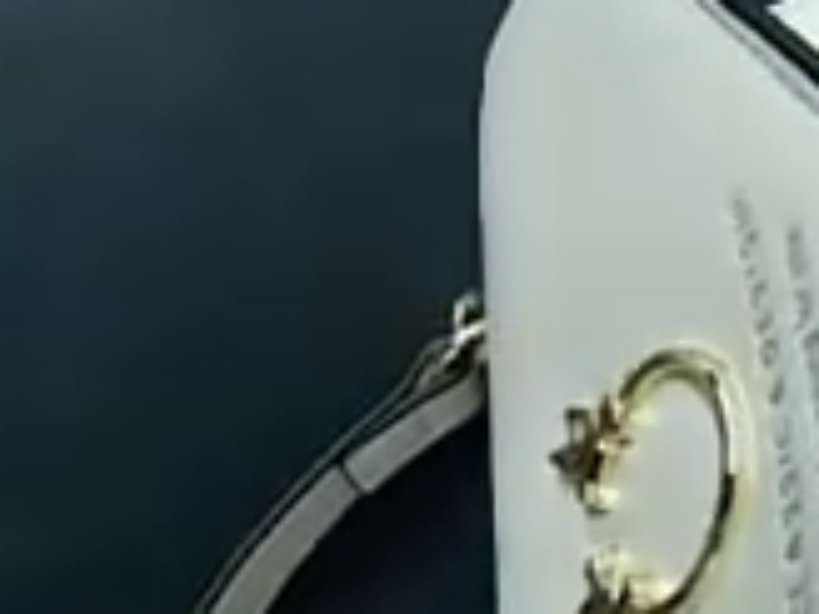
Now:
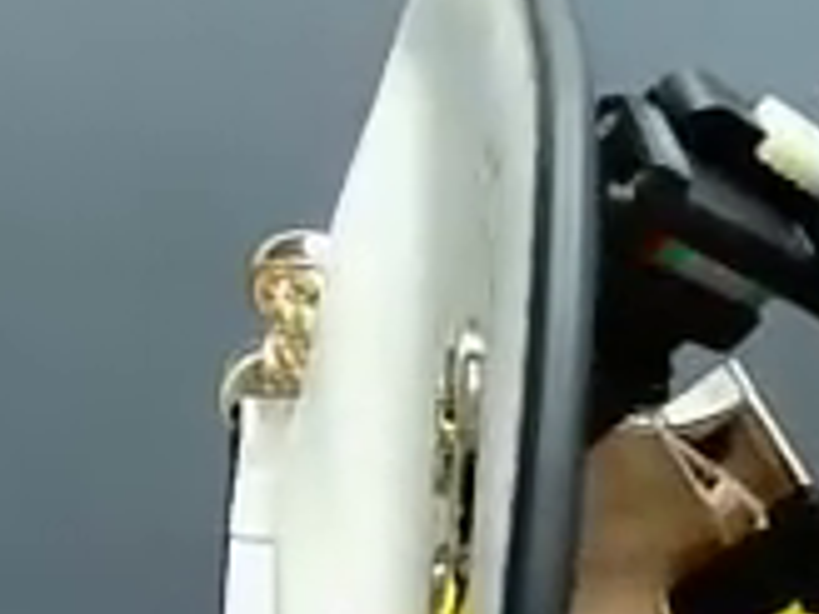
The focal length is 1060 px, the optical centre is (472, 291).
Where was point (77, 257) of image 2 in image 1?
[180, 16]
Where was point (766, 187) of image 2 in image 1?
moved
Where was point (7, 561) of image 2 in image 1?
[120, 384]
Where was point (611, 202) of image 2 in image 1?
moved
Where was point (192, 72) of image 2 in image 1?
out of view
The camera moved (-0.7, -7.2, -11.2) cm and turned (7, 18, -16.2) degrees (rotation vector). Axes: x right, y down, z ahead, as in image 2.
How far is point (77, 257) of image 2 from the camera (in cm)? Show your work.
In image 1: (180, 16)
Lens distortion: too large to triangulate
Depth ≈ 40.0 cm
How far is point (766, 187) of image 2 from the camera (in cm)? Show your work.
In image 1: it moved, so can't triangulate
Depth ≈ 15.6 cm
